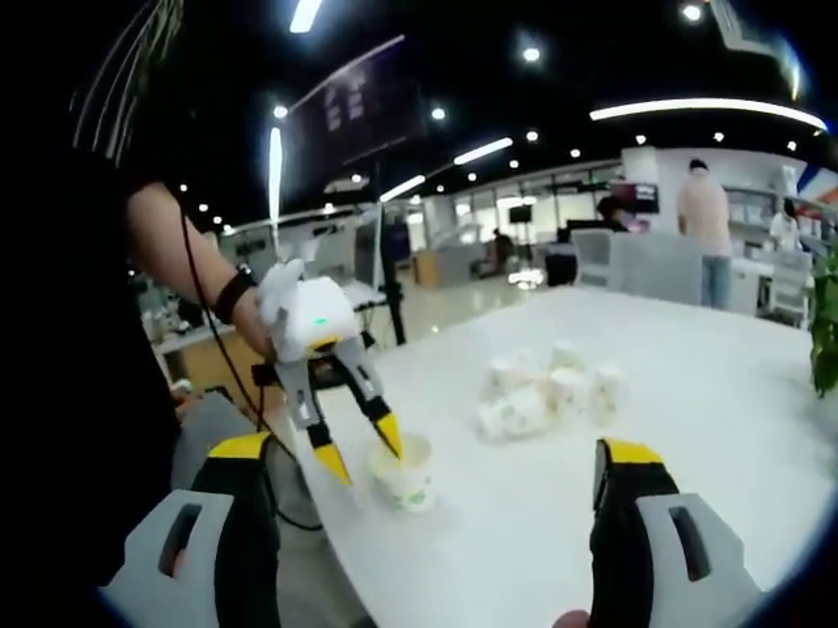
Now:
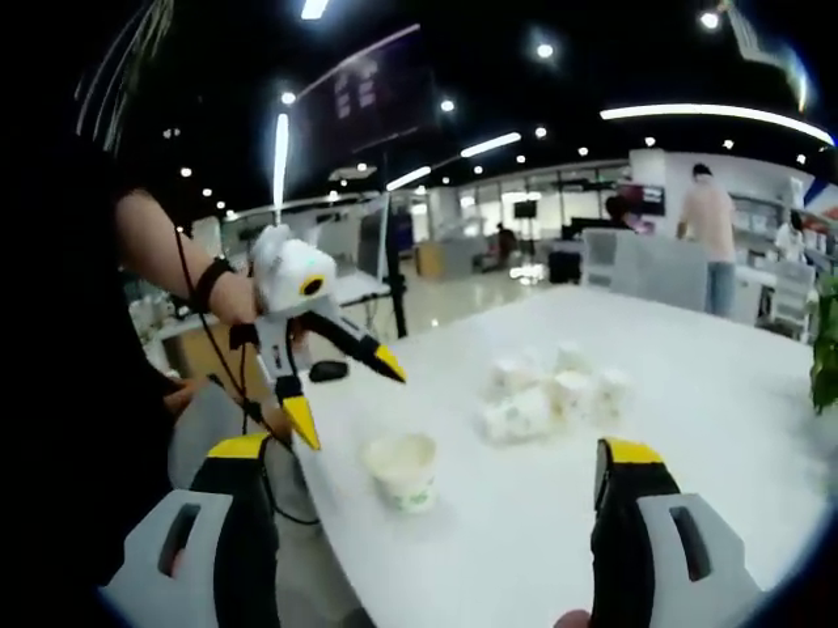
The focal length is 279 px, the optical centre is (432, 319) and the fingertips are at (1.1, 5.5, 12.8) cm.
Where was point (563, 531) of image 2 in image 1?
[560, 525]
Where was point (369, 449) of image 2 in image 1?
[368, 451]
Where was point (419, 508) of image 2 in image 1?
[418, 507]
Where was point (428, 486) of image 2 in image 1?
[426, 485]
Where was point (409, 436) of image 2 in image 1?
[405, 437]
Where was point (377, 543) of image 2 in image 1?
[378, 543]
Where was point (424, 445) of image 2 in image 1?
[420, 444]
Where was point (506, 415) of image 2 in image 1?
[502, 414]
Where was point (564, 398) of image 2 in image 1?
[559, 394]
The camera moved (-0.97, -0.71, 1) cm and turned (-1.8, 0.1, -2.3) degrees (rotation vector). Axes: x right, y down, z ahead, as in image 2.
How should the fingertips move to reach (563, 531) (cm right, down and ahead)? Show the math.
Match in image 1: (560, 525)
Lens distortion: too large to triangulate
Depth by eye ≈ 20.1 cm
Right of the camera ≈ 13.6 cm
Down from the camera ≈ 22.1 cm
From the fingertips = (right, down, depth) - fingertips = (13.6, 22.1, 20.1) - (1.1, 5.5, 12.8) = (12.5, 16.6, 7.3) cm
Between the fingers? no
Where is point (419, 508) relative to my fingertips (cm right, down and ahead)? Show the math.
Match in image 1: (418, 507)
Lens distortion: large, but it mostly cancels out here
With the camera's turn undone = (418, 507) rotated by (1.8, -0.1, 2.3) degrees = (411, 494)
Disparity in y = 494 - 508 = -14 px
Pixels from centre = 494 - 319 = 175 px
Depth = (focal length * move down - pixels from centre * move ahead) / disparity = (279 * (-0.71) - 175 * 1) / (-14) = (-198.09 - 175) / (-14) = -373.09 / (-14) = 26.6 cm
Right of the camera ≈ -1.5 cm
Down from the camera ≈ 21.7 cm
From the fingertips = (right, down, depth) - fingertips = (-1.5, 21.7, 26.6) - (1.1, 5.5, 12.8) = (-2.6, 16.2, 13.8) cm
Between the fingers? no
